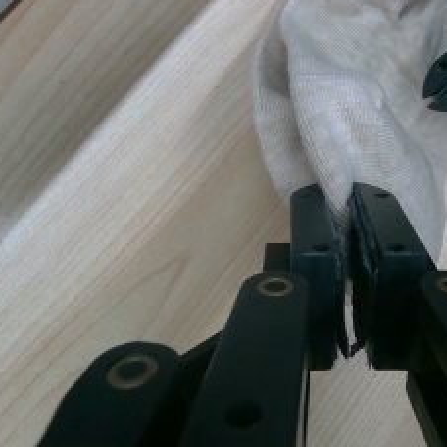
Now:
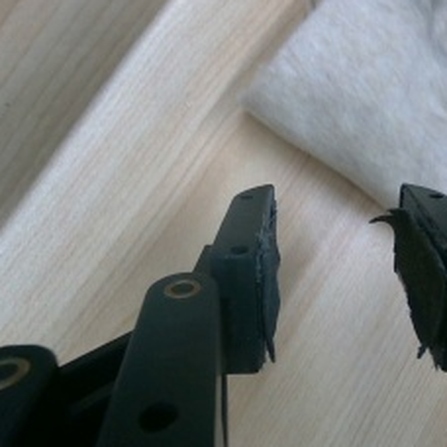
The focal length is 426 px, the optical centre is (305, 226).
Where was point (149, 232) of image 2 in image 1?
[170, 205]
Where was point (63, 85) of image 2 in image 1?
[110, 69]
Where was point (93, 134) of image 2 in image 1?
[131, 114]
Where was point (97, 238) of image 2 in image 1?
[124, 205]
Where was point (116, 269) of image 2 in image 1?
[138, 234]
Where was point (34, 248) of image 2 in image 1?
[69, 207]
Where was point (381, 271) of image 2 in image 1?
hidden
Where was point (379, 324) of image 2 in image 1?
hidden
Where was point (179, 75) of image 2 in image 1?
[211, 70]
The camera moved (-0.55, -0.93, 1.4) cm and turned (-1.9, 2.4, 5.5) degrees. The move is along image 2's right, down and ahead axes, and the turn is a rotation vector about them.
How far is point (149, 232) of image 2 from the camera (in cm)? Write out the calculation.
Match in image 1: (170, 205)
Lens distortion: small
Corrected for the turn = (170, 205) rotated by (1.9, -2.4, -5.5) degrees = (148, 205)
Parallax in y = 205 - 232 = -27 px
Pixels from centre = 205 - 226 = -21 px
Depth = (focal length * move down - pixels from centre * move ahead) / parallax = (426 * (-0.93) - (-21) * 1.4) / (-27) = (-396.18 - (-29.4)) / (-27) = -366.78 / (-27) = 13.6 cm
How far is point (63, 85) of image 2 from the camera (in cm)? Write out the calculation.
Match in image 1: (110, 69)
Lens distortion: small
Corrected for the turn = (110, 69) rotated by (1.9, -2.4, -5.5) degrees = (70, 70)
Parallax in y = 70 - 85 = -15 px
Pixels from centre = 70 - 226 = -156 px
Depth = (focal length * move down - pixels from centre * move ahead) / parallax = (426 * (-0.93) - (-156) * 1.4) / (-15) = (-396.18 - (-218.4)) / (-15) = -177.78 / (-15) = 11.9 cm
